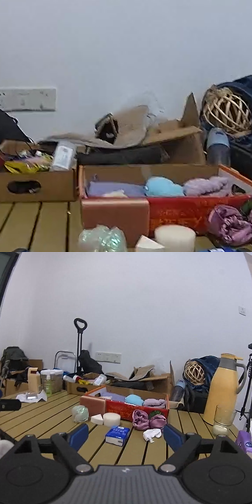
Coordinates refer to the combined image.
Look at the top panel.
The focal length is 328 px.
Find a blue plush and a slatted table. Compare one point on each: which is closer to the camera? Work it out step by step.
Blue plush: pixel (163, 186), depth ~ 65.7 cm
Slatted table: pixel (47, 230), depth ~ 53.2 cm
Compare the depths: 53.2 < 65.7
Closer: slatted table
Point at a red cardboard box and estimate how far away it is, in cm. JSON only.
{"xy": [178, 213], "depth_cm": 51.0}
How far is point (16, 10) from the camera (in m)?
1.090
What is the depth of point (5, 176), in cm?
63.7
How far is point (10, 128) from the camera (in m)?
0.986
